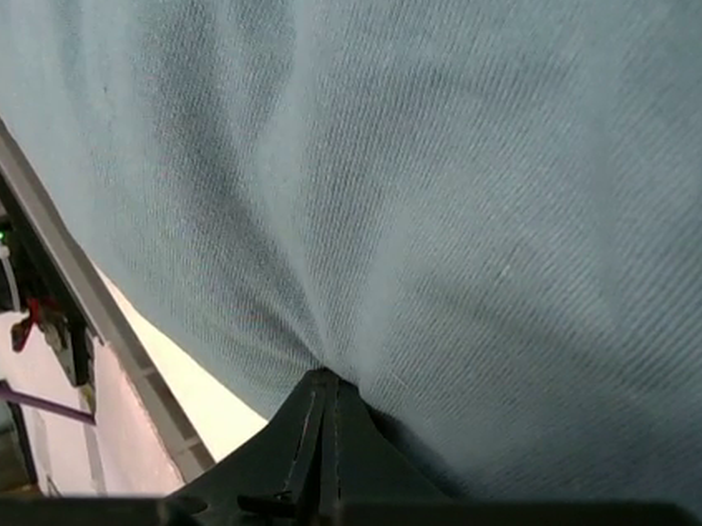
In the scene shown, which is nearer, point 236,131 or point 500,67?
point 500,67

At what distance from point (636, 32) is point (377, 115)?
4.2cm

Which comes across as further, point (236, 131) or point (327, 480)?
point (236, 131)

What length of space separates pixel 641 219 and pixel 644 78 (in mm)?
15

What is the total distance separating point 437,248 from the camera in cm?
10.1

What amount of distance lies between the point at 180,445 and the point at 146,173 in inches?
6.91

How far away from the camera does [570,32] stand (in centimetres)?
7.7

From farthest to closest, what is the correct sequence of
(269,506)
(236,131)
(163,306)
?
(163,306), (236,131), (269,506)

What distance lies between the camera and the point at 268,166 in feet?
0.451

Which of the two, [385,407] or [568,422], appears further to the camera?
[385,407]

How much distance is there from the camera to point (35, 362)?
1.949ft

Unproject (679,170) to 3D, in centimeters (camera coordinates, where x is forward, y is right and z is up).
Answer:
(6.9, 3.5, 1.0)

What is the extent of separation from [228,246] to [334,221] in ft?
0.153

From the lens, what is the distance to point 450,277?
10.0 centimetres

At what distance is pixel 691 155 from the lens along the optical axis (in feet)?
0.223

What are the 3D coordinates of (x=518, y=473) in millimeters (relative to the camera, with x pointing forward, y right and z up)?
(101, 27, -34)

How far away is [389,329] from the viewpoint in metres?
0.116

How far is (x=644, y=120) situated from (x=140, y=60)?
123 millimetres

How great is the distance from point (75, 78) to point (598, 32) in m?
0.164

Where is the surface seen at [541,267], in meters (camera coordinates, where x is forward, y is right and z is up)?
(0.086, 0.025, -0.001)

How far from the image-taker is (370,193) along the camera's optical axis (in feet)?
0.366

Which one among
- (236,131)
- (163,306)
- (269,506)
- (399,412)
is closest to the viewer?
(269,506)

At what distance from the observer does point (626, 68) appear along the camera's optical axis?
72 mm
